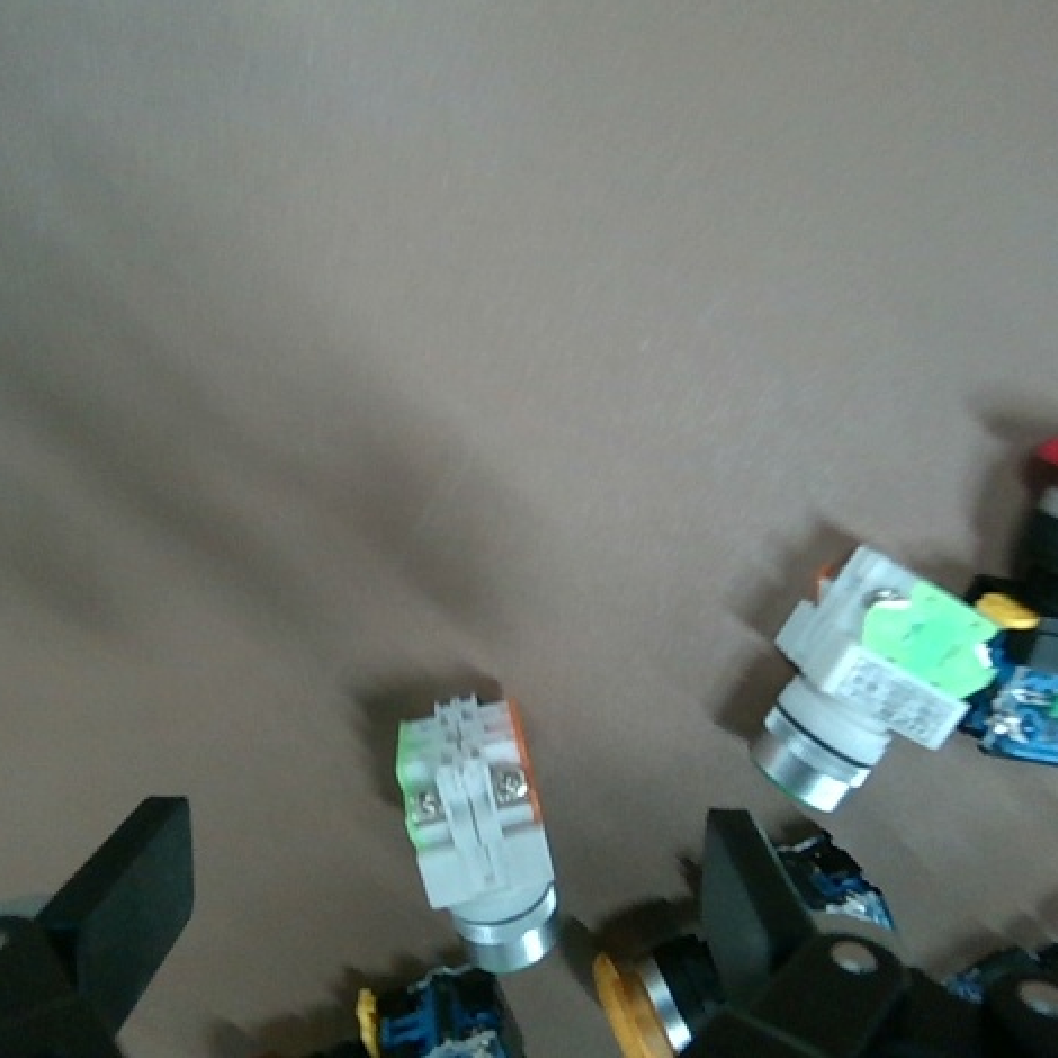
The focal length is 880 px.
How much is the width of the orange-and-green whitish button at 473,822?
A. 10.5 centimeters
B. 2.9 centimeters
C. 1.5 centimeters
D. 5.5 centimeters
B
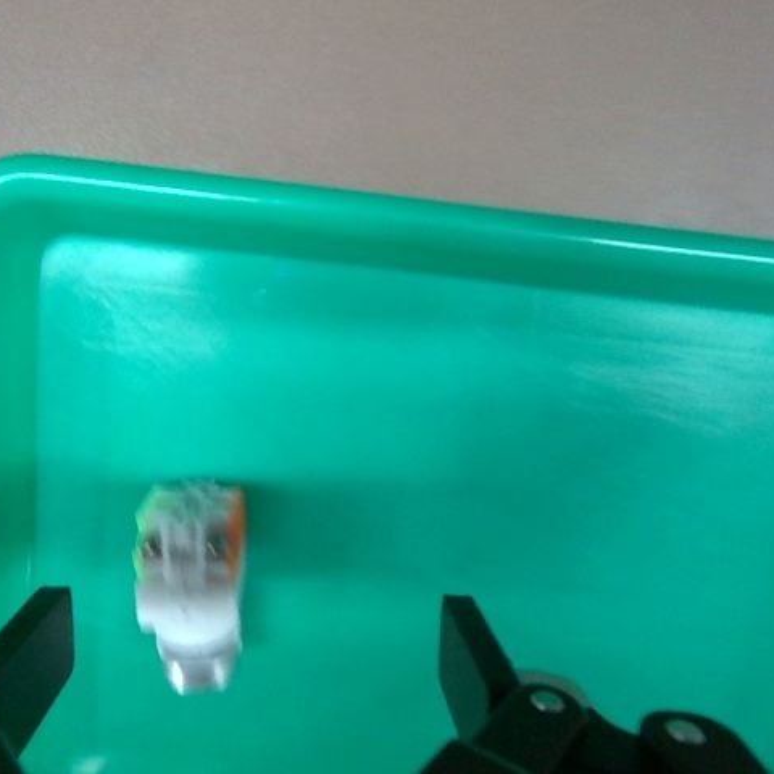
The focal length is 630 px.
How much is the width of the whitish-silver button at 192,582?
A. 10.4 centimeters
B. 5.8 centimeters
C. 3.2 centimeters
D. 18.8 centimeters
C
